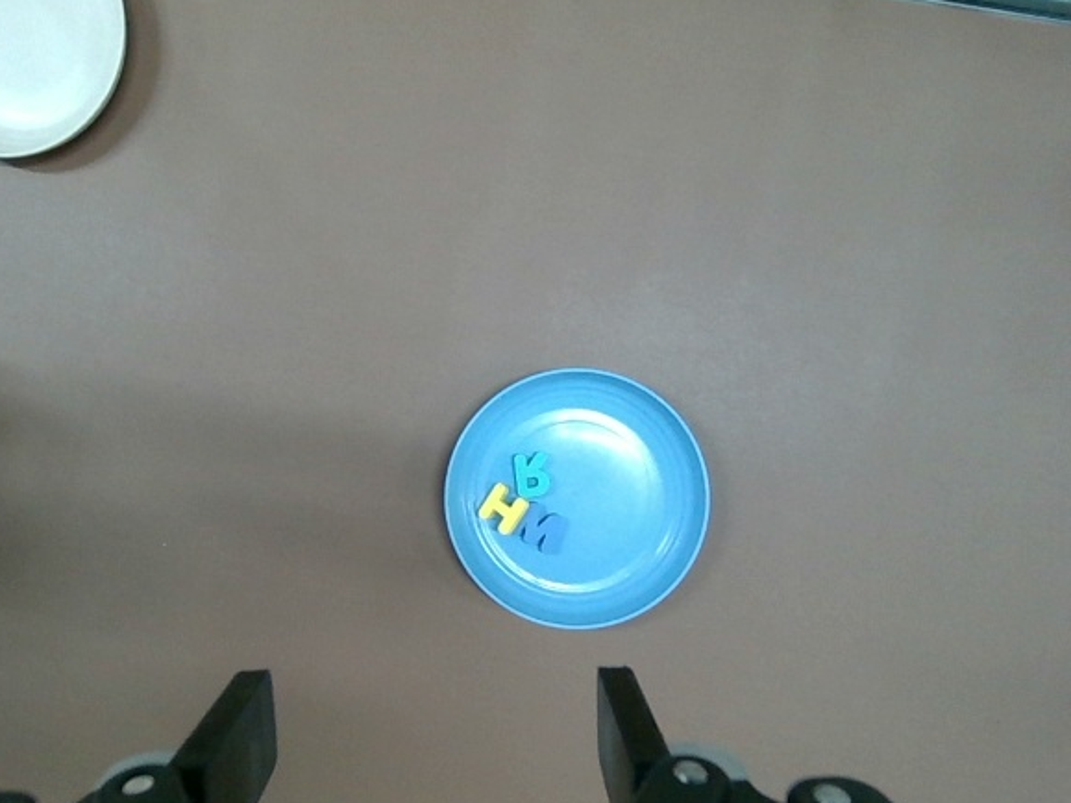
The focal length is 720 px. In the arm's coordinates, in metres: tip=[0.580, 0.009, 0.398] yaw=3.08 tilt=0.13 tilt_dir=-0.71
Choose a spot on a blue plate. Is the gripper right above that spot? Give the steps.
Blue plate: pixel (576, 474)
Where the gripper would land: (517, 488)
Gap right in the image ≈ 0.045 m
Gap up in the image ≈ 0.010 m
Image right, in the arm's axes = (cos(yaw), sin(yaw)) = (cos(3.08), sin(3.08)) = (-0.998, 0.062)
Image up, in the arm's axes = (-sin(yaw), cos(yaw)) = (-0.062, -0.998)
Move = gap right · image right + gap up · image up = 0.045 · (-0.998, 0.062) + 0.010 · (-0.062, -0.998) = (-0.046, -0.007) m
Goal = tip + move = (0.580, 0.009) + (-0.046, -0.007) = (0.534, 0.002) m
Distance to move = √((-0.046)² + (-0.007)²) = 0.047 m
Lined up (within 0.02 m)? 0.047 ≥ 0.02, so no
